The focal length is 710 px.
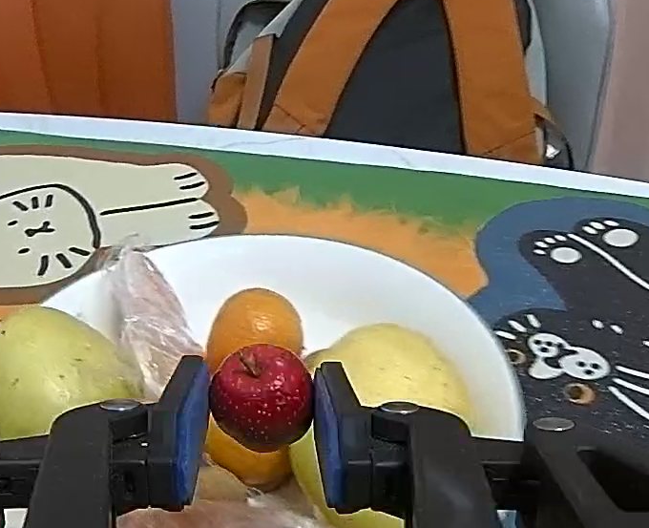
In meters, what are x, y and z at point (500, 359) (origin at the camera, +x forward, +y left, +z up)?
(0.253, -0.064, -0.035)

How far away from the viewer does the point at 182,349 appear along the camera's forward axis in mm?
260

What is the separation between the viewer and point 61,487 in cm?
7.4

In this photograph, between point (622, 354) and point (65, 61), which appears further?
point (65, 61)

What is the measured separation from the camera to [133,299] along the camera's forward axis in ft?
0.922

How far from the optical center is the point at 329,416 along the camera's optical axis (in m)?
0.111

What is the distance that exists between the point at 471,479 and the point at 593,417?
0.223 m

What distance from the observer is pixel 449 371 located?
0.736ft

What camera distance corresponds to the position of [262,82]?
71.6 cm

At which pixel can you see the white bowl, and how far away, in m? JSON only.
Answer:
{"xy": [474, 337], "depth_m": 0.266}

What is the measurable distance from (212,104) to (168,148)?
0.974ft

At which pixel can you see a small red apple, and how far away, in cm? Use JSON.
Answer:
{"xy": [261, 396], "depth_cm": 12.4}

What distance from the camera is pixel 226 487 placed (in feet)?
0.742

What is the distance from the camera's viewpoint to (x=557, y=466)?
0.084 meters

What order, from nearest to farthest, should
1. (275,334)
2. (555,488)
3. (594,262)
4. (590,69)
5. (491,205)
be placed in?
(555,488)
(275,334)
(594,262)
(491,205)
(590,69)

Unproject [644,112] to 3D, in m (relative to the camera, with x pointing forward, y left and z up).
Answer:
(1.414, -0.702, 0.315)

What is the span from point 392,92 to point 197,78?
1.798 ft

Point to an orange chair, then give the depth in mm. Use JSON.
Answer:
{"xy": [41, 3], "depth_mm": 1019}

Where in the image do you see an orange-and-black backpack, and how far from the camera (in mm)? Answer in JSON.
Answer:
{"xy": [397, 50], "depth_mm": 684}

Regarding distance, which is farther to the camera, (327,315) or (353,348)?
(327,315)

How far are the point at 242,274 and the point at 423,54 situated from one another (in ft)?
1.427
